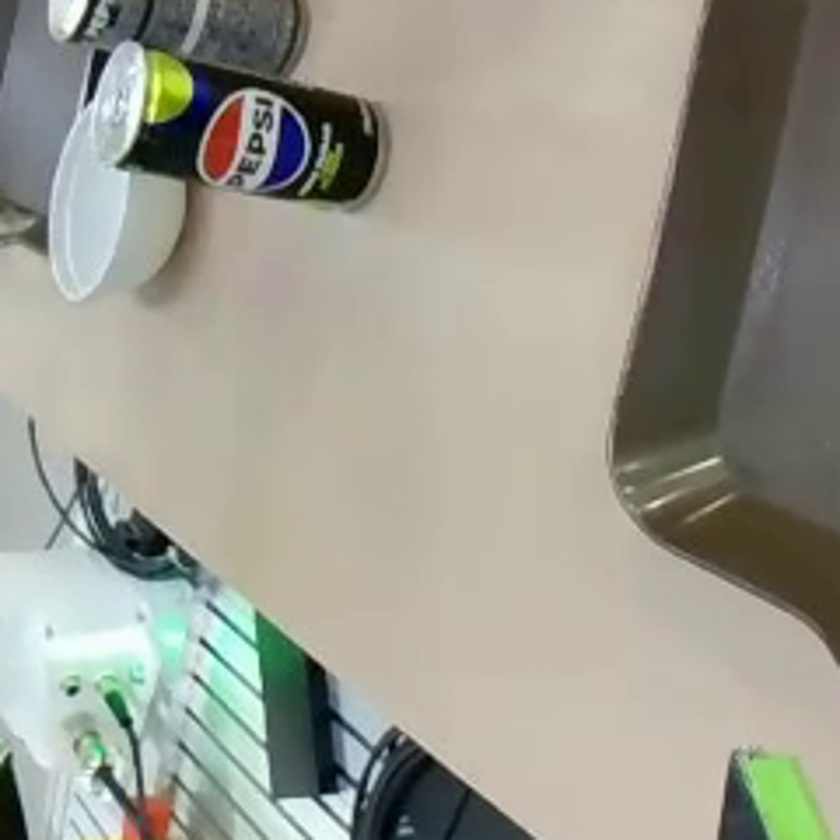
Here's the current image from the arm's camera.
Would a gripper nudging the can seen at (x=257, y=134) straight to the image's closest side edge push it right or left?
left
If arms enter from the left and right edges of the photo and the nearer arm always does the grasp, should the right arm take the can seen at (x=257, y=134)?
no
